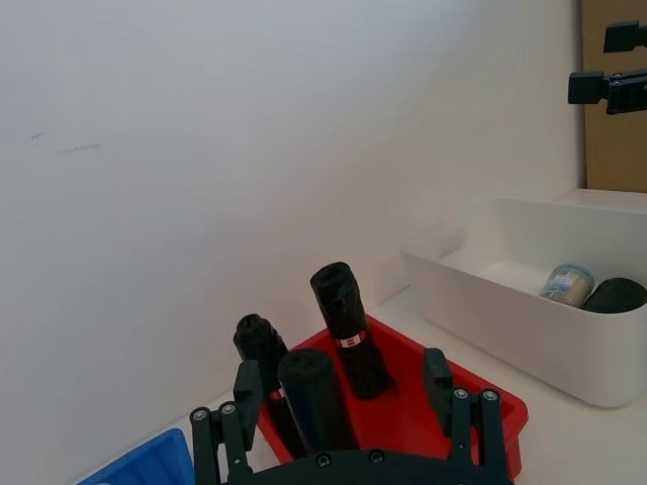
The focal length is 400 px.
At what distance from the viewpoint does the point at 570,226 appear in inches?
19.90

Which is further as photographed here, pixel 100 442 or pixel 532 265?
pixel 532 265

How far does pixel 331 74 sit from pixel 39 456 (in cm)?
57.1

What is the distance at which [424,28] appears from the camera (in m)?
0.588

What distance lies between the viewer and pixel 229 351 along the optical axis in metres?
0.529

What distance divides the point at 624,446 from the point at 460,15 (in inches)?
23.36

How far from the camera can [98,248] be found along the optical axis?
1.423ft

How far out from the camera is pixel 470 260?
0.615 m

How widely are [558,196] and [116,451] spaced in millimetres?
872

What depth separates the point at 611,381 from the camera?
33.9 cm

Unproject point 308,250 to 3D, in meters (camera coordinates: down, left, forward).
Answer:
(0.019, 0.023, 0.561)

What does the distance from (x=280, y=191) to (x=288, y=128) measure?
8.2 centimetres

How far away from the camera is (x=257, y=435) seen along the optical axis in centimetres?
45.6

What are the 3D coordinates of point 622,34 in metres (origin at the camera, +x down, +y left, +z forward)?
(-0.144, -0.212, 0.282)

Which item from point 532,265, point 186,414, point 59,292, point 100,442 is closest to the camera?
point 59,292

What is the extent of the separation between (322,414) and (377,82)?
0.456m

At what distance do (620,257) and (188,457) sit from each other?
20.35 inches

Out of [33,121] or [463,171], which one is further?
[463,171]

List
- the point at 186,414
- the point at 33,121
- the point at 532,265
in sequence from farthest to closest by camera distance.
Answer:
the point at 532,265
the point at 186,414
the point at 33,121

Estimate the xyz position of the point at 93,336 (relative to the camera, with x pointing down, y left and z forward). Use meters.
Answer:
(0.113, 0.261, 0.445)

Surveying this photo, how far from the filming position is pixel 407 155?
61.5 cm

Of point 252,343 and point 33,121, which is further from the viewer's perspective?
point 33,121

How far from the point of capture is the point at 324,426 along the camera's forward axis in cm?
28.4
